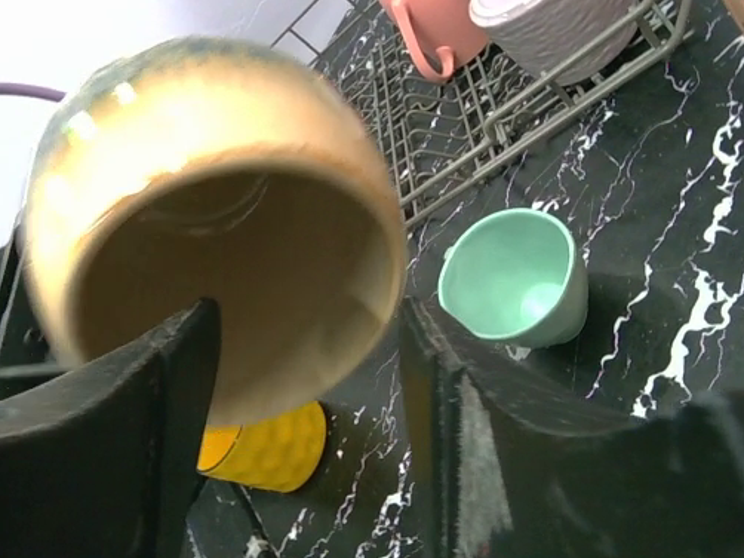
Prompt: After flipping this image so top swaps with bottom, is the mint cup @ <515, 276> on the right or left?
Response: Right.

Prompt: Which side of the cream mug @ <215, 220>, right or left as the camera sees it, would you poke so that it slides farther from the mint cup @ <515, 276>?
Response: Right.

Prompt: Suppose the cream mug @ <215, 220> and the mint cup @ <515, 276> were aligned directly in front of the lens, one behind the other. Which would hide the other, the mint cup @ <515, 276> or the cream mug @ <215, 220>?
Response: The cream mug.

